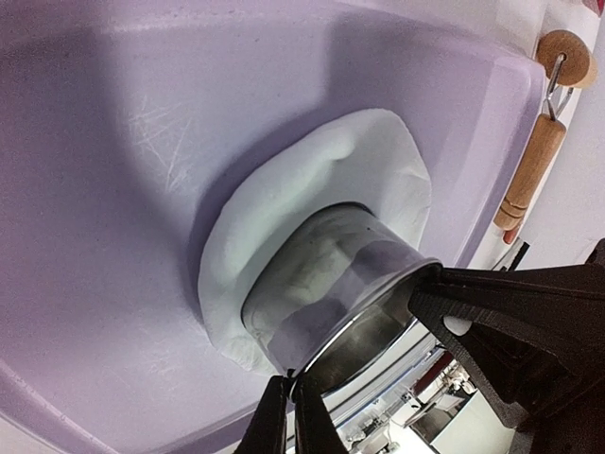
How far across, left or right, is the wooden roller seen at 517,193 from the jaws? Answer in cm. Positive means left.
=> -19.8
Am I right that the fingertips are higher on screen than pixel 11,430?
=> yes
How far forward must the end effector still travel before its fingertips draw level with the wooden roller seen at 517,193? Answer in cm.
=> 16.6
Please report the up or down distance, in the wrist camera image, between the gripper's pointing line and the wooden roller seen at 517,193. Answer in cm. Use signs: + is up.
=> 0.6
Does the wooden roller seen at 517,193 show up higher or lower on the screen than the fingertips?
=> higher
